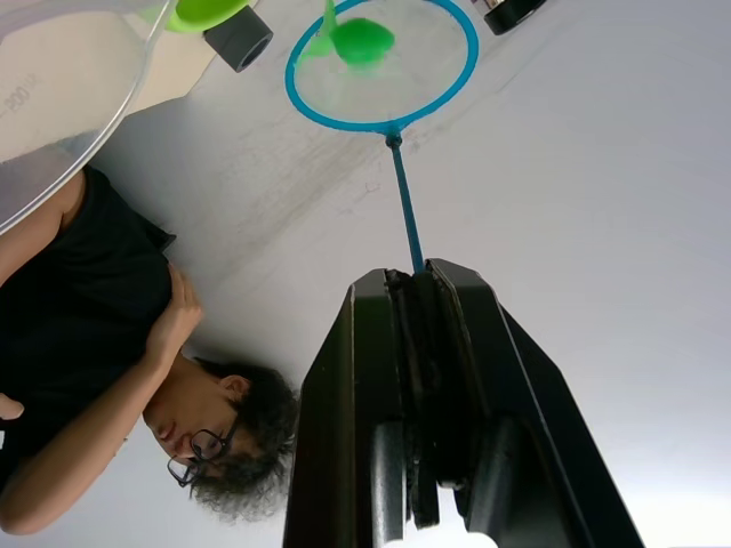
Euclidean distance the surface at 495,344 to the surface at 194,419 = 31.5 in
the surface at 194,419 z-depth = 30.0 in
the surface at 385,80 to the surface at 576,429 straight line = 6.4 in
the surface at 426,93 vs the surface at 495,344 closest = The surface at 495,344
